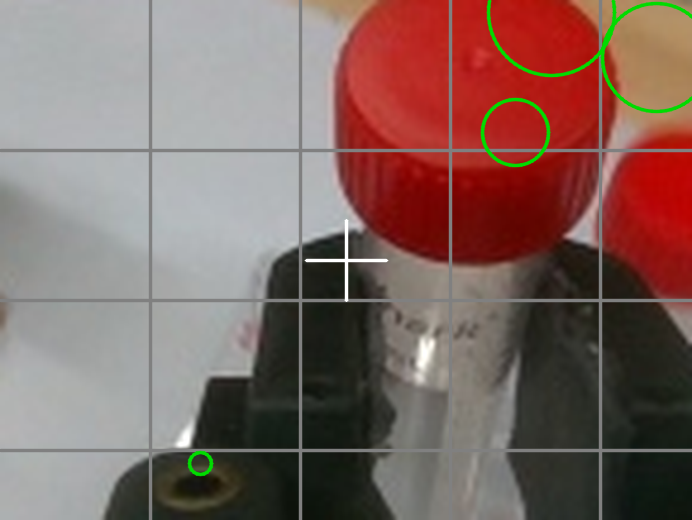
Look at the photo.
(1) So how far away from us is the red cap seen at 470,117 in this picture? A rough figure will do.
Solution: 6cm or so.
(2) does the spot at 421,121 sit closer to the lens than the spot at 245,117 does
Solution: Yes.
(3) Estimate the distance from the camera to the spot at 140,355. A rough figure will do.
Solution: About 26cm.
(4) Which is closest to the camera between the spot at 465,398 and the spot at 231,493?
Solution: The nearer one is the spot at 231,493.
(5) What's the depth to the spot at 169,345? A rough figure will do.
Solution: About 26cm from the camera.
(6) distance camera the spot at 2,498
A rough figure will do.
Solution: About 24cm.
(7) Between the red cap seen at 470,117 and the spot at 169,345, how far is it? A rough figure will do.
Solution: They're about 21cm apart.
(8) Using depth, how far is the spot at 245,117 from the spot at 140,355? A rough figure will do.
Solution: Around 9cm, point to point.
